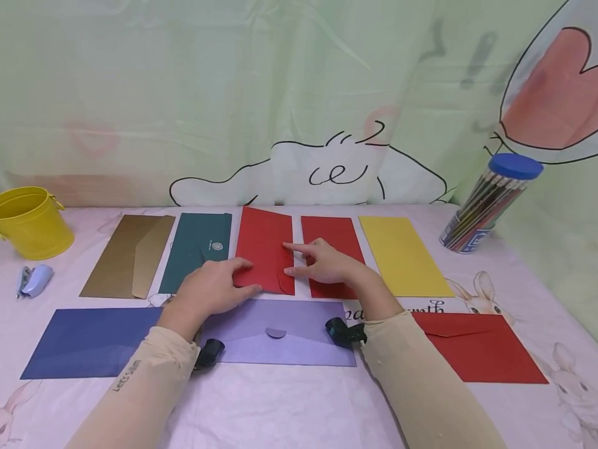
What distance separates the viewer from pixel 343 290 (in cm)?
52.0

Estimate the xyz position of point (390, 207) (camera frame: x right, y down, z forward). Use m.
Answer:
(0.210, -0.043, 0.729)

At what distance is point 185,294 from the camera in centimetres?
37.3

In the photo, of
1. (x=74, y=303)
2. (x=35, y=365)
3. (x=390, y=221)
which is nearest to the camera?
(x=35, y=365)

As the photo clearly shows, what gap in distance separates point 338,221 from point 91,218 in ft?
1.716

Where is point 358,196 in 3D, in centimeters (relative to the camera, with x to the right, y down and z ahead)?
(13.1, -6.9, 70.0)

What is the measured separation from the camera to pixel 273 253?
1.810 feet

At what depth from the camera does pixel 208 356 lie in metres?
0.372

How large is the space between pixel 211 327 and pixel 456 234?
48.7 cm

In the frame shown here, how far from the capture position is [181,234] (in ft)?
1.850

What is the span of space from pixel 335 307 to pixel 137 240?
0.382 metres

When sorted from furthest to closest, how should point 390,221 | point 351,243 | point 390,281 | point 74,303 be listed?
point 390,221 → point 351,243 → point 390,281 → point 74,303

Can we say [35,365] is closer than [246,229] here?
Yes

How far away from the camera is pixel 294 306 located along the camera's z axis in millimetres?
481

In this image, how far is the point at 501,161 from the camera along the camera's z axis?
51.7 centimetres

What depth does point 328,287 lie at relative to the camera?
20.38 inches

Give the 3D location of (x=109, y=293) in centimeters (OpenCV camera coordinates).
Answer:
(-30.6, 12.5, 44.6)

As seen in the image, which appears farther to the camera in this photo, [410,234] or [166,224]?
[410,234]

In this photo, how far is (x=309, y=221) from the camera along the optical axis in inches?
25.39

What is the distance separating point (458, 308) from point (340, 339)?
0.222 meters

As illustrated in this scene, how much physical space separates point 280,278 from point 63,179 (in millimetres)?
475

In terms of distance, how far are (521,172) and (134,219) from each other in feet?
2.219

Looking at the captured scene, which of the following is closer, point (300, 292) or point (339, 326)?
point (339, 326)
